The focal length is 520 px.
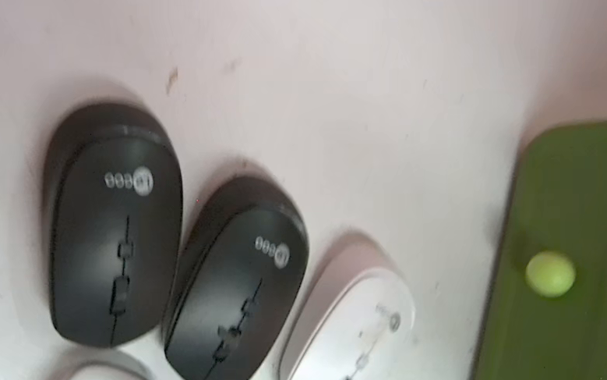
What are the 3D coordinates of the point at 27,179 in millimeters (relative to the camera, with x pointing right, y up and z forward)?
(-116, 4, 201)

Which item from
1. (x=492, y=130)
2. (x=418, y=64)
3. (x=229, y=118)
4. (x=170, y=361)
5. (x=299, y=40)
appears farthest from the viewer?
(x=492, y=130)

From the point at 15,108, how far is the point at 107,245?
0.220 feet

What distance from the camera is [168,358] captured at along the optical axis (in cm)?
23.1

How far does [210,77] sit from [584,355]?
0.259 m

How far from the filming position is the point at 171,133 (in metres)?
0.245

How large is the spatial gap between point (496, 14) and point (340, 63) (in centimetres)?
15.1

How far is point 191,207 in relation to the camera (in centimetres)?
25.3

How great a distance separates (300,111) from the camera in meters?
0.295

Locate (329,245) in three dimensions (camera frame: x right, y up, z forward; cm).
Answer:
(1.1, -2.9, 30.9)

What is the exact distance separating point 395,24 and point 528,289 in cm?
17.9

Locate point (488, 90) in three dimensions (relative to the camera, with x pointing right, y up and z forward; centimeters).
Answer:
(11.9, 6.5, 40.1)

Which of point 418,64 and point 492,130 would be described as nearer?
point 418,64

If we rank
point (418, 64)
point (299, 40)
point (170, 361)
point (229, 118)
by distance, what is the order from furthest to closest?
point (418, 64) > point (299, 40) > point (229, 118) > point (170, 361)

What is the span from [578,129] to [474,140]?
63mm

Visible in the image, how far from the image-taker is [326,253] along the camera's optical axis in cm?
30.9

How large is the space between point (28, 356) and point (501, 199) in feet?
1.075

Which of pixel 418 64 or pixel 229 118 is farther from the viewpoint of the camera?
pixel 418 64

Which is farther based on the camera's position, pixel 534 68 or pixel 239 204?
pixel 534 68

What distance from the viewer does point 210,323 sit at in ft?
0.770

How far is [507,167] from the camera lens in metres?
0.415

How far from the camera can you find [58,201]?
0.187m

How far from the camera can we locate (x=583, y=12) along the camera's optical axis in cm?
47.9
